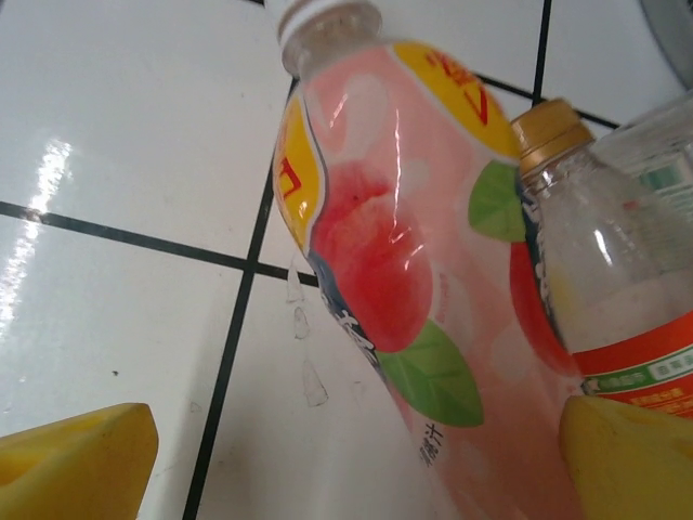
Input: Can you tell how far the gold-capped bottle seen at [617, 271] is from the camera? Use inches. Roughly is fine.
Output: 5 inches or so.
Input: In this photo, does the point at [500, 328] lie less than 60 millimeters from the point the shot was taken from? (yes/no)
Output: No.
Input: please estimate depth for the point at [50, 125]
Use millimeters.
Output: Roughly 136 millimeters from the viewpoint.
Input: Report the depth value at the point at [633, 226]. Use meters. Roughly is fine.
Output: About 0.13 meters from the camera.
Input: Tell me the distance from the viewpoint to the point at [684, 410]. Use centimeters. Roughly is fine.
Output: Around 11 centimeters.
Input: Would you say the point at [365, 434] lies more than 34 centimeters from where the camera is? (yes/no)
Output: No.
